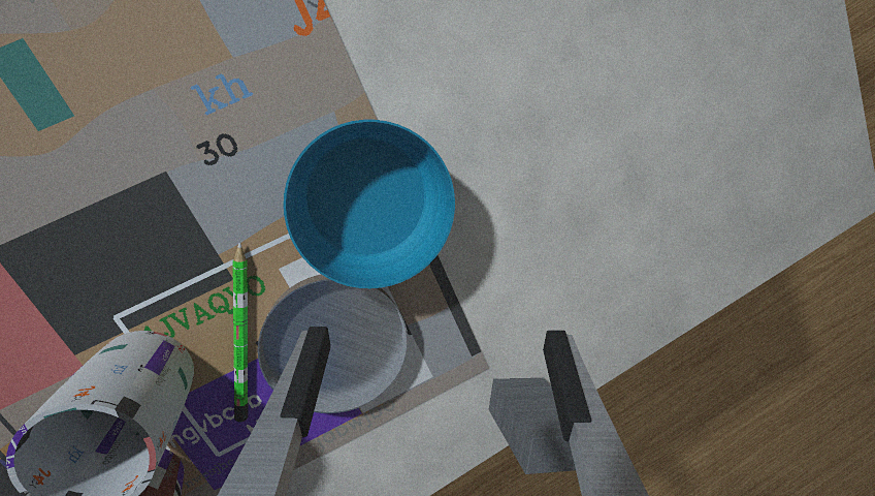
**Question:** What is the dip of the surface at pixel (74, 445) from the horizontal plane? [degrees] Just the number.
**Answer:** 89

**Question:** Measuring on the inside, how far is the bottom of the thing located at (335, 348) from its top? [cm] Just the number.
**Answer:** 1.4

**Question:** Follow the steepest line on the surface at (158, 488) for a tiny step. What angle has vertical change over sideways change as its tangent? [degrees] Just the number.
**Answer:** 81

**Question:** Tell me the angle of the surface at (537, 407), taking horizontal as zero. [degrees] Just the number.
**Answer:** 90

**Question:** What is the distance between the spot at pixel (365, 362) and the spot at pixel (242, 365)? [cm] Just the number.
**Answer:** 9.0

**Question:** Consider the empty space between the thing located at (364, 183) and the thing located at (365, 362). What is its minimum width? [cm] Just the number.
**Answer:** 0.8

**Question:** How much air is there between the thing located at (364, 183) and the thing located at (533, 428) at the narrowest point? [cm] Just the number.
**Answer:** 13.8

